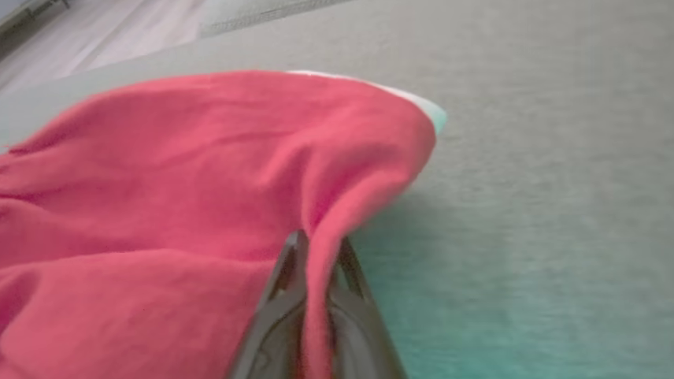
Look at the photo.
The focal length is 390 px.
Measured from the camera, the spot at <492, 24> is 21.7 centimeters away.
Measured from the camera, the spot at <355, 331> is 6.9 centimeters away.
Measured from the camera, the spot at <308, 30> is 27.1 centimeters away.
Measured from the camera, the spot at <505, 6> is 23.2 centimeters away.
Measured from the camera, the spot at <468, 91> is 17.5 centimeters away.
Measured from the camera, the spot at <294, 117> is 11.4 centimeters away.
